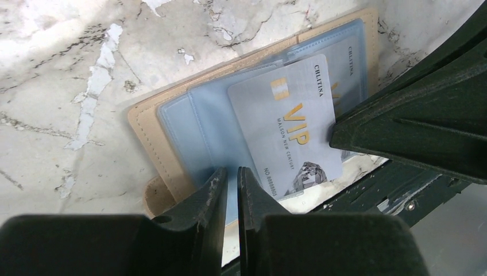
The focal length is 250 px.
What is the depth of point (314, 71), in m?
0.14
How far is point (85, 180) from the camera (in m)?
0.12
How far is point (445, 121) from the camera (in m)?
0.12
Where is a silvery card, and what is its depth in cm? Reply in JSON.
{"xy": [281, 100], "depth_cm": 14.0}
